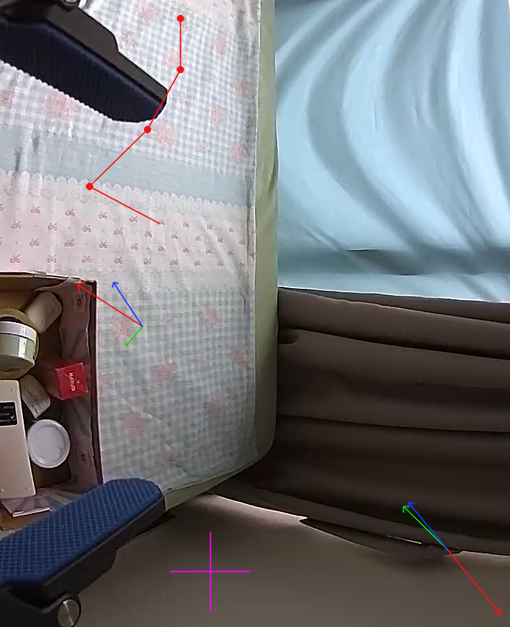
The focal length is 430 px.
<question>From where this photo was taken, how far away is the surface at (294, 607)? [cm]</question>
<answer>66.0 centimetres</answer>
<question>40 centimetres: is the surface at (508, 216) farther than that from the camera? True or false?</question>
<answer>True</answer>
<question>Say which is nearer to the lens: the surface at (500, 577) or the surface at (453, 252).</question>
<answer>The surface at (500, 577)</answer>
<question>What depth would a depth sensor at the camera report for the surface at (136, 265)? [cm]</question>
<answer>71.2 centimetres</answer>
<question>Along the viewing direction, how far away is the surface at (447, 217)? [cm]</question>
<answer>97.9 centimetres</answer>
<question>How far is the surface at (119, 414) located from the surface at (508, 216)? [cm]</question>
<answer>95.5 centimetres</answer>
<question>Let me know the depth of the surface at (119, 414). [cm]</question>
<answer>68.6 centimetres</answer>
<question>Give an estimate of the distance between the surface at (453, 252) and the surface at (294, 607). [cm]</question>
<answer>88.6 centimetres</answer>
